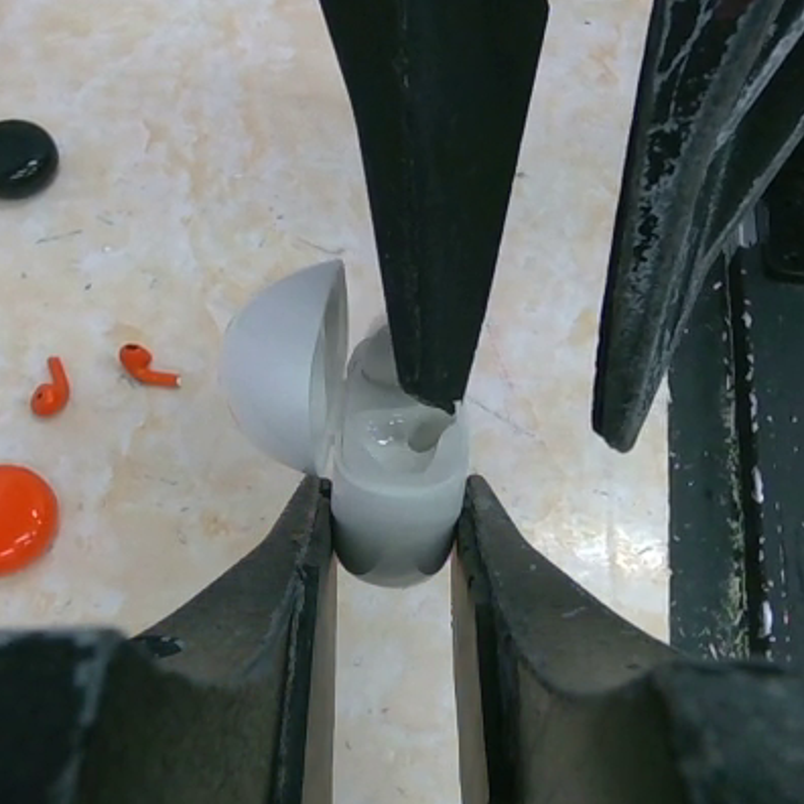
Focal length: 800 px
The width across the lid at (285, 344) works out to 1.8 cm.
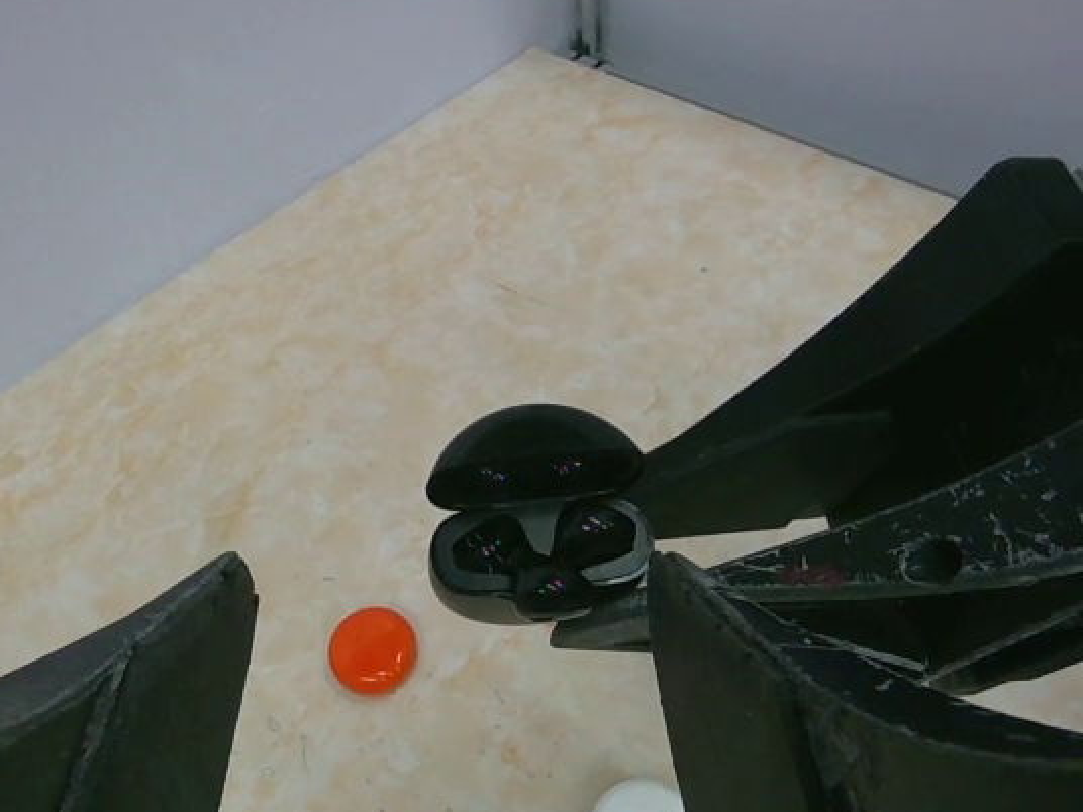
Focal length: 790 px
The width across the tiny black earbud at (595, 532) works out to 1.7 cm.
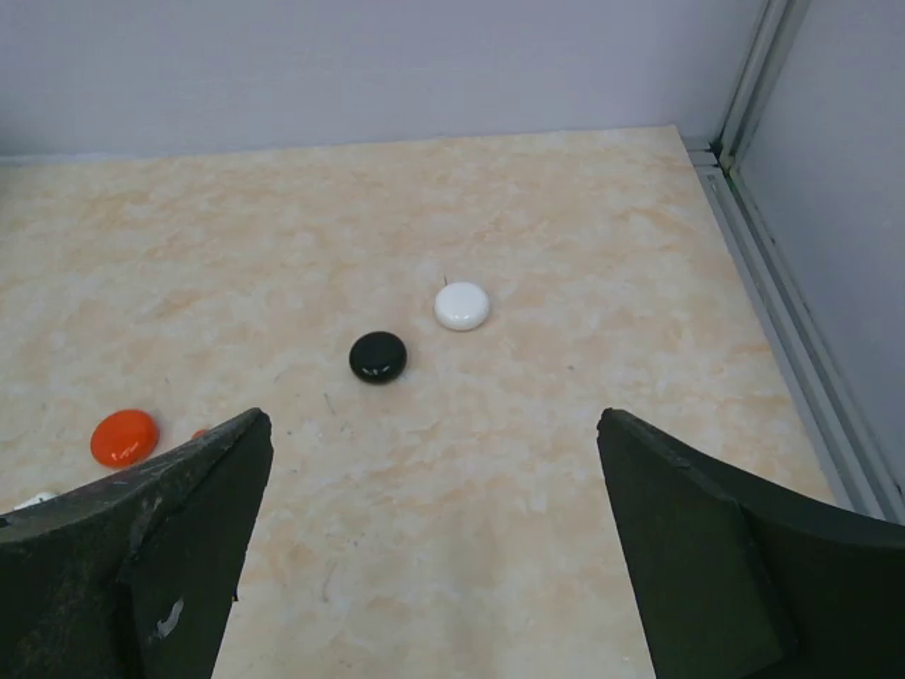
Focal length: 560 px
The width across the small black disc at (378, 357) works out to 4.8 cm.
